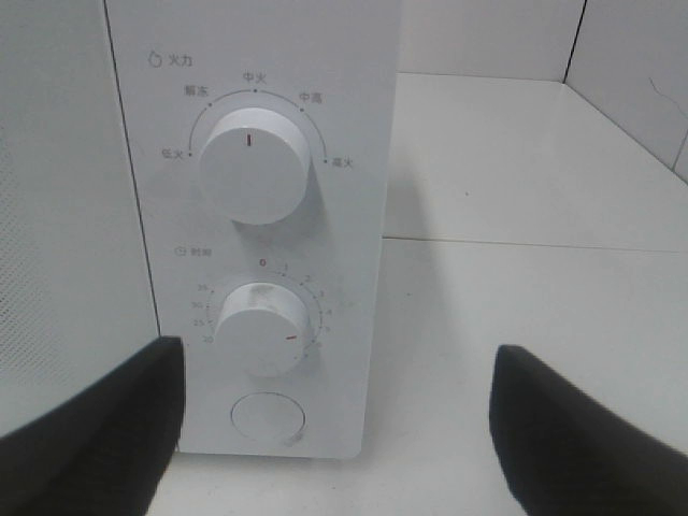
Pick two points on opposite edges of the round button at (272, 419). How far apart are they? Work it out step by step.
Real size ≈ 3.5 cm
Edge pixels: (231, 419), (304, 419)
Apparent size = 304 - 231 = 73 px
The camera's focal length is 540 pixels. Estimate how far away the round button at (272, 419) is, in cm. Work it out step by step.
Depth = focal length * real size / apparent size = 540 * 3.5 / 73 = 25.9 cm
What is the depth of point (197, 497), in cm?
27.3
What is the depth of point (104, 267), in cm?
22.0
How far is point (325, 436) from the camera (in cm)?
26.7
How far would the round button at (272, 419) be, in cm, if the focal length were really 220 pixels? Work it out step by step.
Depth = focal length * real size / apparent size = 220 * 3.5 / 73 = 10.5 cm
